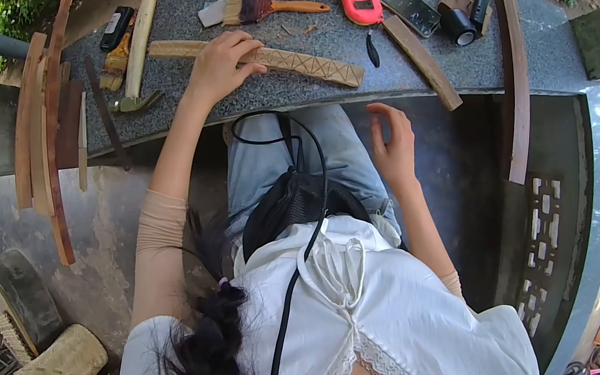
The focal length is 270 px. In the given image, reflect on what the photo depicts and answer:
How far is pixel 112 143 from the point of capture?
0.423m

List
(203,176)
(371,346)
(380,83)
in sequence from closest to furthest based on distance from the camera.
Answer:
(371,346) < (380,83) < (203,176)

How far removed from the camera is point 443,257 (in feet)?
1.164

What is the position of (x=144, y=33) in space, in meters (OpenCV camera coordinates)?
(-0.293, -0.288, 0.375)

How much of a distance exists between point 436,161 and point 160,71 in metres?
1.037

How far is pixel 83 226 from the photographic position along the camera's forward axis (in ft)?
3.418

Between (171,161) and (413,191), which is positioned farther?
(413,191)

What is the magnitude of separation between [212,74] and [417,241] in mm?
381

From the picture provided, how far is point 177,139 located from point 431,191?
100.4 cm

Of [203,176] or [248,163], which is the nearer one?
[248,163]

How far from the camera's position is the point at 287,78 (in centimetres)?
41.5

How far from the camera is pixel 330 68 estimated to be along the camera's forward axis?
1.269 ft

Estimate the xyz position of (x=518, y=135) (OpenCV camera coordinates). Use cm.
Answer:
(42.5, -9.7, 38.0)

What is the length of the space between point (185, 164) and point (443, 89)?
0.436m

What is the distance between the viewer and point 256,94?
417 millimetres

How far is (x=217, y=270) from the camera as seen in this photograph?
23.9 centimetres

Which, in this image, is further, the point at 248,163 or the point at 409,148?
the point at 248,163

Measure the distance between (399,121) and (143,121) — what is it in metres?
0.439

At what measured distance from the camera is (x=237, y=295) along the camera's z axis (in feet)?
0.690

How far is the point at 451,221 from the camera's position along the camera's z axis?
104.1cm

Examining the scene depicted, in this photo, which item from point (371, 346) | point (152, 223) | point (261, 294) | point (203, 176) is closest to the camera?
point (371, 346)

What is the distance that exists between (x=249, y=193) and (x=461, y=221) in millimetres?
1009

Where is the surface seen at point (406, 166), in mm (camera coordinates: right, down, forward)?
(156, -30, 367)
